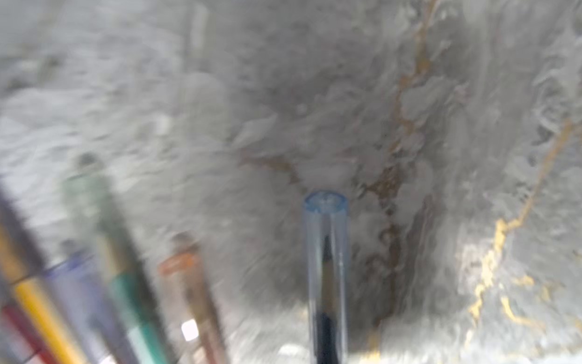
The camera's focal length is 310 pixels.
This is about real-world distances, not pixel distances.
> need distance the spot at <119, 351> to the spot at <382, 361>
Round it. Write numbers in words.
four inches
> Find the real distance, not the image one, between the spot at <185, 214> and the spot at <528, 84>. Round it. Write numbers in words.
four inches
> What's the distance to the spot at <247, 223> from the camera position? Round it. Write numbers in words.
four inches
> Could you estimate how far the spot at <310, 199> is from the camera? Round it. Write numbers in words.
four inches
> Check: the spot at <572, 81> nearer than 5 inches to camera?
yes
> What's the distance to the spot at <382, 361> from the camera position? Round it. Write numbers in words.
four inches
